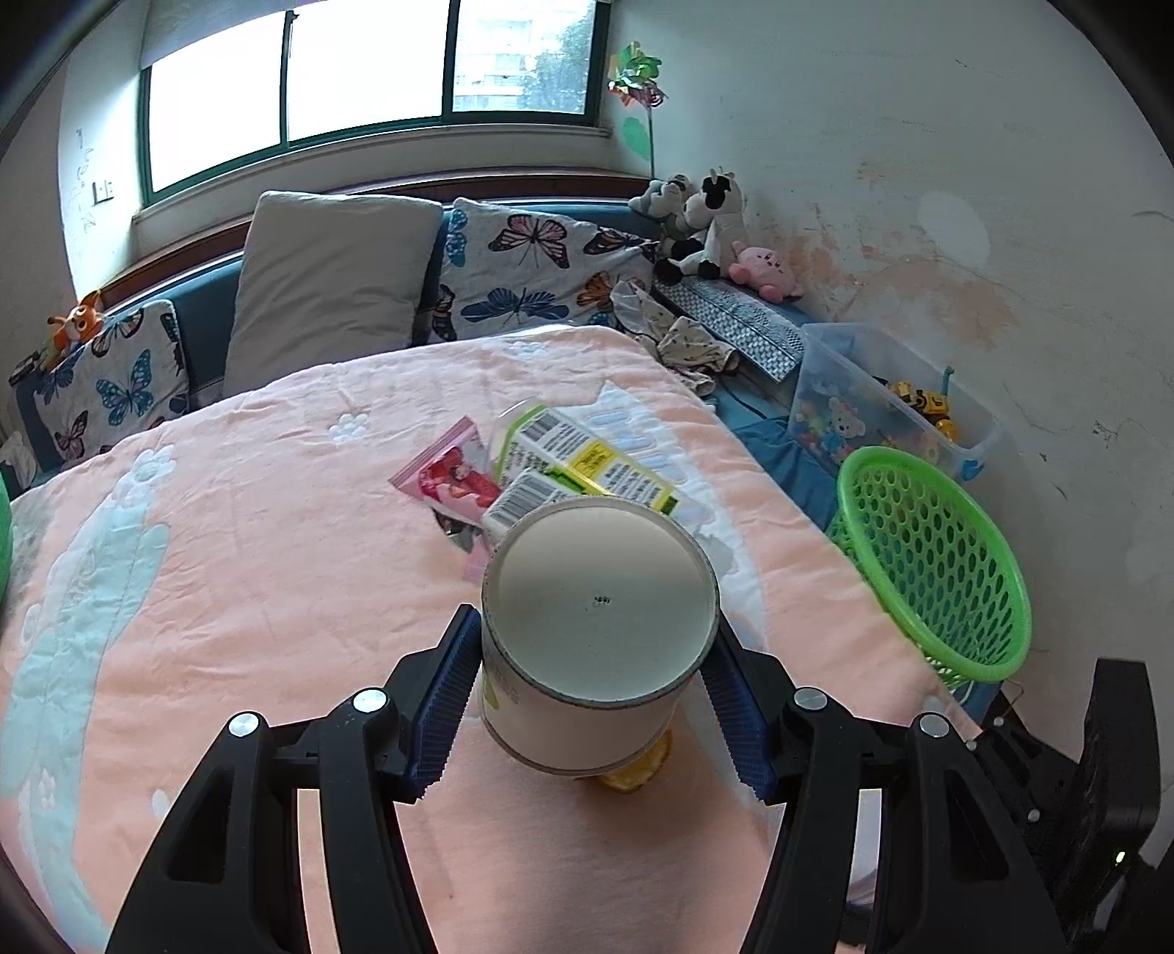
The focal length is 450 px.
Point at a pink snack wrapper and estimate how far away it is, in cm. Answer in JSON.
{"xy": [446, 475], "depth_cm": 30.0}
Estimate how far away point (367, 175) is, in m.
1.241
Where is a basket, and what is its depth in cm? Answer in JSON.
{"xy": [943, 571], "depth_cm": 41.1}
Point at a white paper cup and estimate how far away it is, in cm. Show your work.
Pixel: (596, 594)
Edge pixels: (483, 636), (714, 636)
Size in the image = 714 − 483 = 231 px
Real size ≈ 4.9 cm
Distance from the camera = focal length × real size / size in the image = 450 × 4.9 / 231 = 9.5 cm
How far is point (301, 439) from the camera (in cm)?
35.5
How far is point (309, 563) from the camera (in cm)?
26.6
